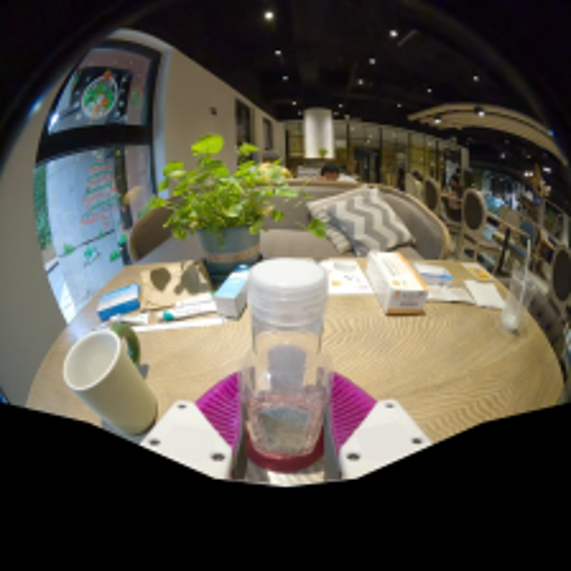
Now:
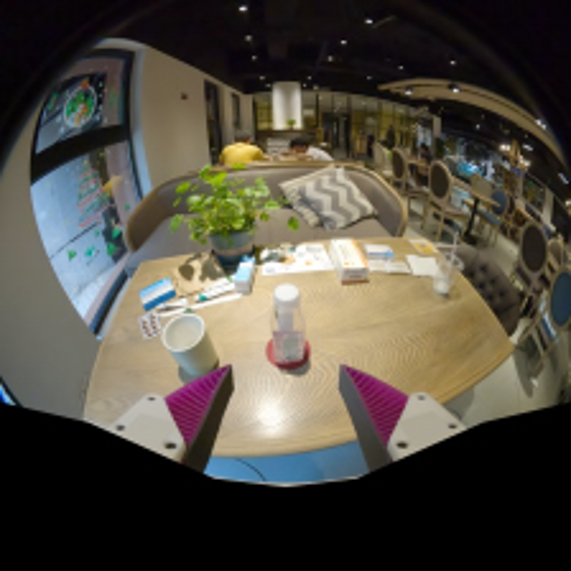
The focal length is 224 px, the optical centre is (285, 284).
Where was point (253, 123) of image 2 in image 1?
[285, 152]
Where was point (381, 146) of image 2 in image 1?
[412, 177]
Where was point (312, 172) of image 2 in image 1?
[343, 192]
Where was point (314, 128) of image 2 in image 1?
[346, 161]
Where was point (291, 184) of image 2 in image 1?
[320, 204]
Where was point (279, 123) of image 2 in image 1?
[310, 152]
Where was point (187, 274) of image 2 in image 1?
[160, 281]
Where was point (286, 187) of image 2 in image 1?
[314, 207]
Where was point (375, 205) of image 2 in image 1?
[413, 231]
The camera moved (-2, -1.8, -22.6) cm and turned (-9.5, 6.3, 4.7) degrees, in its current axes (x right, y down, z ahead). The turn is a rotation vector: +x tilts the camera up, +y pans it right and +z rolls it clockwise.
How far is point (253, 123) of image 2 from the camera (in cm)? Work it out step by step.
In image 1: (285, 152)
Lens distortion: too large to triangulate
Estimated depth ≈ 483.2 cm
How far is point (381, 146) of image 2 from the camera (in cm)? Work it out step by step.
In image 1: (412, 177)
Lens distortion: too large to triangulate
Estimated depth ≈ 303.7 cm
